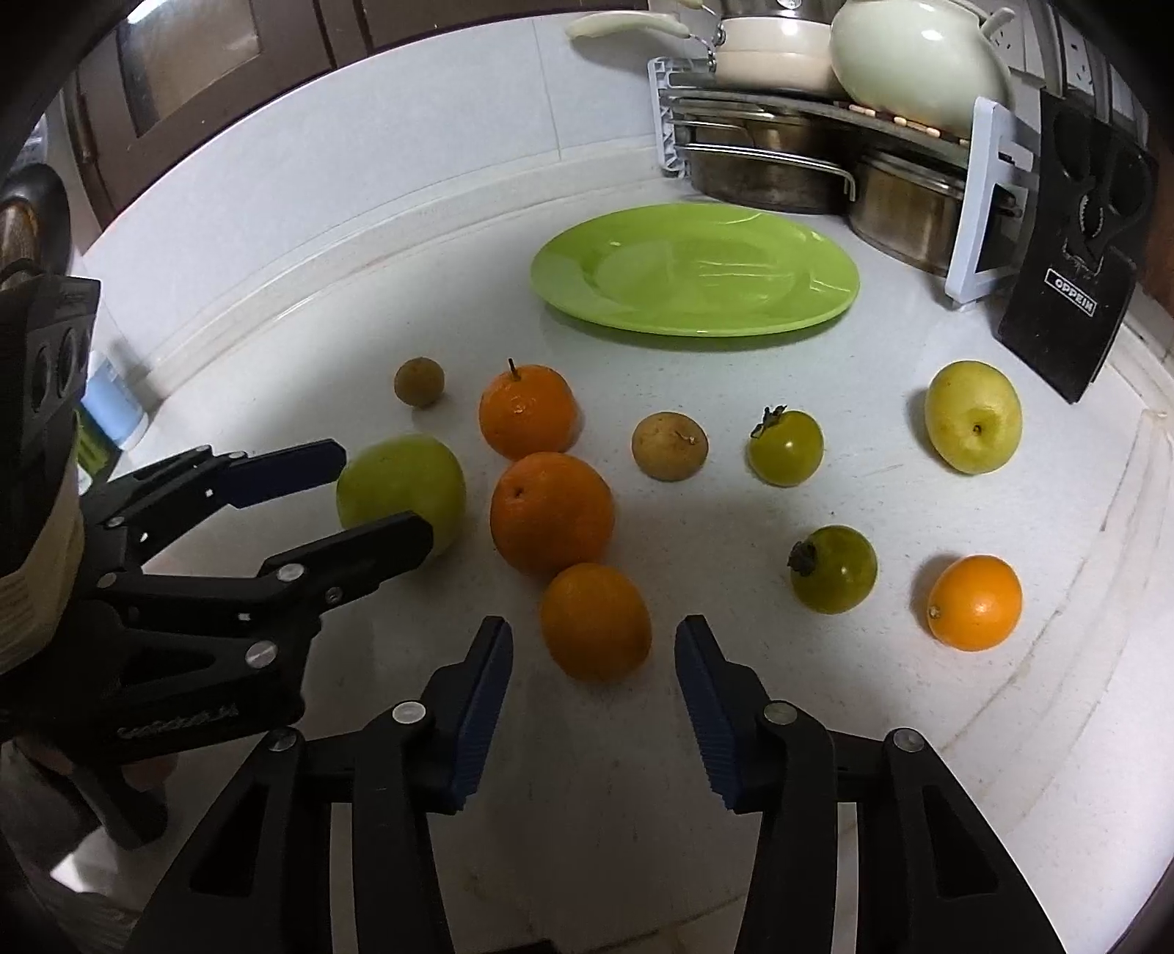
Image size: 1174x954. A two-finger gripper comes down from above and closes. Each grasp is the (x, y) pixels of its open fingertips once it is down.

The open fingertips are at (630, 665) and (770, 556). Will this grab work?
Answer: No

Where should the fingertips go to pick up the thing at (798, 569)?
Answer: [[764, 543], [883, 626]]

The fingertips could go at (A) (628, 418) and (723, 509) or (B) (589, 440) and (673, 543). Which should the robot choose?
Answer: A

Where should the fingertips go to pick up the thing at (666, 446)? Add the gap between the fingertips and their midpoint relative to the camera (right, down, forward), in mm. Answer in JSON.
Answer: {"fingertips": [[641, 408], [707, 529]], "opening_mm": 67, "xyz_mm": [30, -16, 174]}

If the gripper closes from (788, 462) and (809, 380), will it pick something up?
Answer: No

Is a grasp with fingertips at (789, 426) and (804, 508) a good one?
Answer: Yes

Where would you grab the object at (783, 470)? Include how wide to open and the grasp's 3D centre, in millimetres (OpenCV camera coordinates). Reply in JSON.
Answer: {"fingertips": [[737, 434], [836, 471]], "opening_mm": 44, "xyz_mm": [77, -20, 168]}

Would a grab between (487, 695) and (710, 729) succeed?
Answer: No

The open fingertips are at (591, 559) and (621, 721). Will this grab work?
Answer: Yes

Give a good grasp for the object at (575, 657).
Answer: [[520, 664], [677, 605]]

